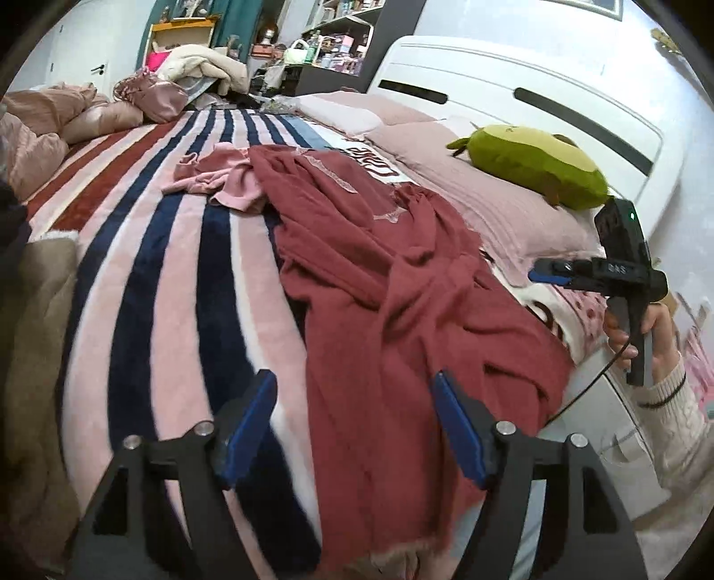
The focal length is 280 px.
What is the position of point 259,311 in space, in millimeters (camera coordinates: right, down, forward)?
(-74, 7, 199)

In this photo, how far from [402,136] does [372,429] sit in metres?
0.778

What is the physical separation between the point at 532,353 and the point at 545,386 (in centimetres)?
3.6

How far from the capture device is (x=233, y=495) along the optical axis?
4.11 inches

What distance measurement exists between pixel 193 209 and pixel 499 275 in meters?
0.422

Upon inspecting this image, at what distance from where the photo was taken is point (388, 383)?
0.164 meters

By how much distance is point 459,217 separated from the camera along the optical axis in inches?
15.12

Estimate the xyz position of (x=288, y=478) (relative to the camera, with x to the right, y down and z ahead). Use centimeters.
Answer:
(-3.7, 9.5, 12.2)

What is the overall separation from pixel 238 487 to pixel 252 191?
0.309 m

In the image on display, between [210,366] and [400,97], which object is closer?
[210,366]

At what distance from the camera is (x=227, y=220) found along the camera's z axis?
278 millimetres

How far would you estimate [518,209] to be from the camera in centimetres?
41.3

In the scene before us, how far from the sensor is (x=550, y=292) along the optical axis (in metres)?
0.365

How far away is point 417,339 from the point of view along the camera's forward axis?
0.187 meters

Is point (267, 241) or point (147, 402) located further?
point (267, 241)

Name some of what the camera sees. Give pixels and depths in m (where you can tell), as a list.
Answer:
- green plush toy [536,165]: 0.447 m
- striped blanket [147,277]: 0.184 m
- dark red garment [379,286]: 0.215 m
- smaller pink garment [219,179]: 0.308 m
- white headboard [536,89]

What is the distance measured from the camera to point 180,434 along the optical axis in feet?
0.378

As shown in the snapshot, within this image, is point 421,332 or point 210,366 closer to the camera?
point 210,366
